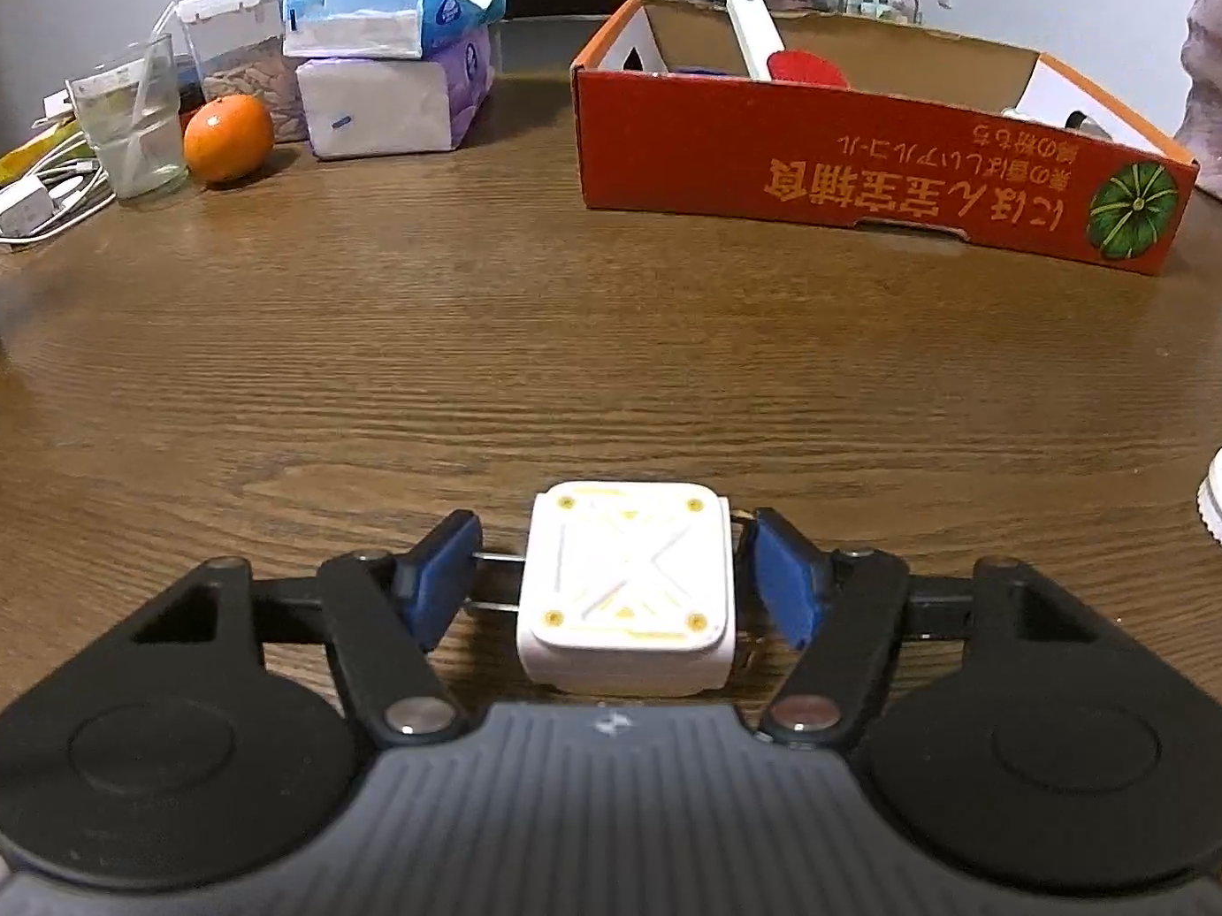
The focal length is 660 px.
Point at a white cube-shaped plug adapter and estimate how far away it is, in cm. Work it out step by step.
Pixel: (626, 586)
Endpoints: (522, 587), (733, 591)
Size in pixels = sqrt((733 - 522)^2 + (591 - 587)^2) = 211 px
Physical size ≈ 4.0 cm
Depth = focal length * physical size / size in pixels = 660 * 4.0 / 211 = 12.5 cm
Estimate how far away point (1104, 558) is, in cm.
15.4
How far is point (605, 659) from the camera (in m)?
0.11
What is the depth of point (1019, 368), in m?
0.22
